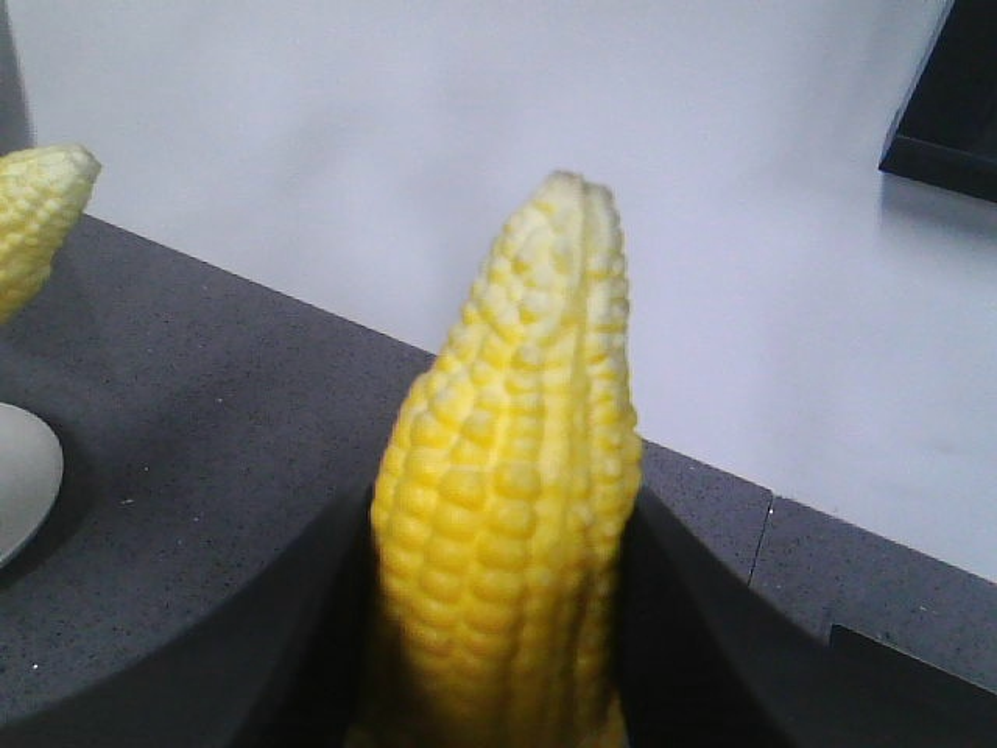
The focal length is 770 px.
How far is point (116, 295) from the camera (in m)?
0.773
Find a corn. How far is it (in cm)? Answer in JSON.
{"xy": [510, 476], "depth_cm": 9.1}
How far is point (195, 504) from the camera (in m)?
0.590
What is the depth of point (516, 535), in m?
0.090
